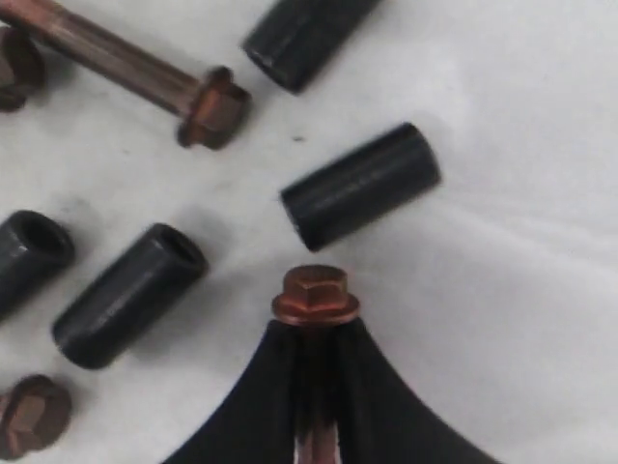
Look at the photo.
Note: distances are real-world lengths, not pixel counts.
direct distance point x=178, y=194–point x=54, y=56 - 4.3 centimetres.
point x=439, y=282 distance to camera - 11.7 centimetres.
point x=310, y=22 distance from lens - 10.2 centimetres.
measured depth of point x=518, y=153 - 11.5 centimetres.
